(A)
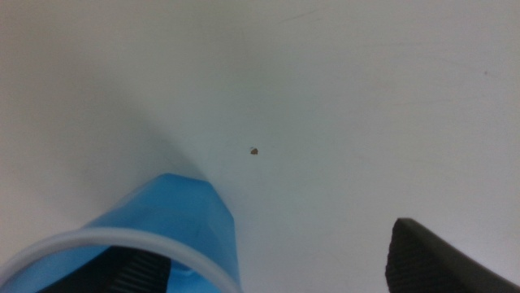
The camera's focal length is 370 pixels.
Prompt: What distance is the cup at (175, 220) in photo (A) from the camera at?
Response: approximately 0.145 m

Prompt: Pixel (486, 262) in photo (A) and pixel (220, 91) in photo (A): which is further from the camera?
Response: pixel (486, 262) in photo (A)

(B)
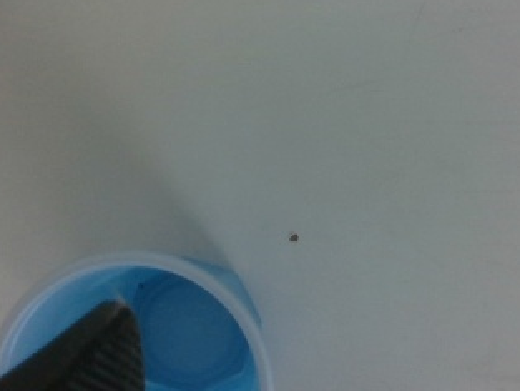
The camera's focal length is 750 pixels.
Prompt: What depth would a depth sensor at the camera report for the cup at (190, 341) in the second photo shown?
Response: approximately 0.270 m

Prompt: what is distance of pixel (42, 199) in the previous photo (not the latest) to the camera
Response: approximately 0.160 m

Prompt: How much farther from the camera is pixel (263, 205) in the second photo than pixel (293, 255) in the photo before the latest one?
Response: 0.098 m

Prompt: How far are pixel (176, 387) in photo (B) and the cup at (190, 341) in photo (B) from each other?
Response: approximately 0.016 m

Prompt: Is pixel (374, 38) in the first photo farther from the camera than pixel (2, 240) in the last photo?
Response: no

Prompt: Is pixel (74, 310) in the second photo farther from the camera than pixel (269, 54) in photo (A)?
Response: yes

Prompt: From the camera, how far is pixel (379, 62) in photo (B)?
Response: approximately 0.264 m

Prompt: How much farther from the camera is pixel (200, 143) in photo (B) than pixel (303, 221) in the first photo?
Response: 0.103 m

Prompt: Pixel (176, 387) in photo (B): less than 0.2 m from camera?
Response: no

